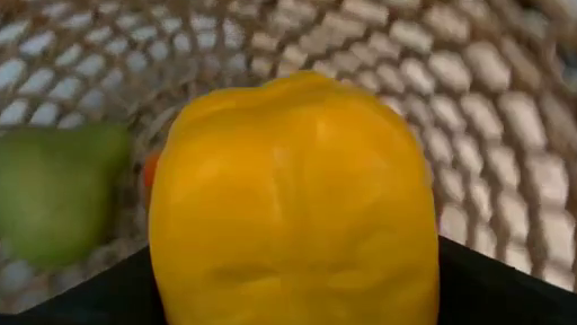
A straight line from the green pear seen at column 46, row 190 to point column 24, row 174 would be 12 mm long.
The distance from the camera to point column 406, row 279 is 74 mm.
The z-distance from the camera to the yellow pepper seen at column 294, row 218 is 69 mm.
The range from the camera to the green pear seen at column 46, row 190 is 168 mm.
